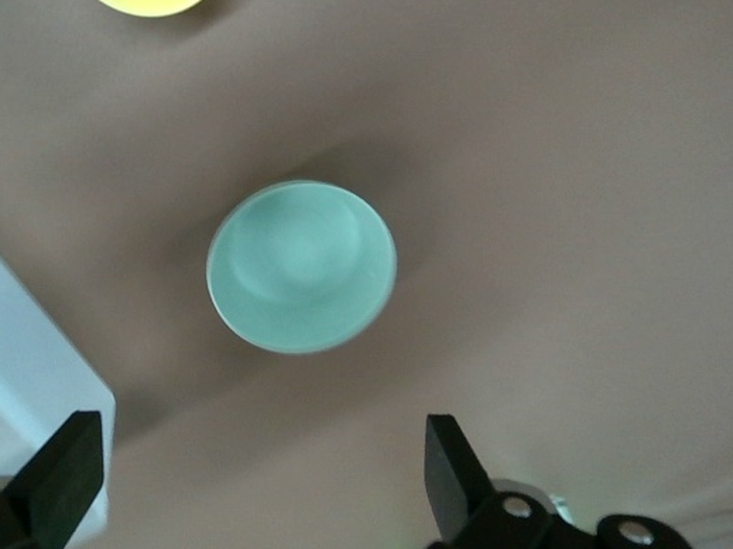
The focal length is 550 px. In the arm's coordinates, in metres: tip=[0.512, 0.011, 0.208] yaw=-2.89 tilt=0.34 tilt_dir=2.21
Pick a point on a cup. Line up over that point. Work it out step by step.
Cup: at (301, 267)
Going straight down, the gripper lands at: (241, 194)
Error right in the image ~ 0.036 m
Error up in the image ~ -0.053 m
Image right, in the arm's axes = (cos(yaw), sin(yaw)) = (cos(-2.89), sin(-2.89)) = (-0.969, -0.249)
Image up, in the arm's axes = (-sin(yaw), cos(yaw)) = (0.249, -0.969)
Move = error right * image right + error up * image up = 0.036 * (-0.969, -0.249) + (-0.053) * (0.249, -0.969) = (-0.048, 0.042) m
Goal = tip + move = (0.512, 0.011) + (-0.048, 0.042) = (0.464, 0.053) m
Distance to move = sqrt((-0.048)**2 + 0.042**2) = 0.064 m
Lined up before the move (within 0.02 m)? 0.064 >= 0.02, so no
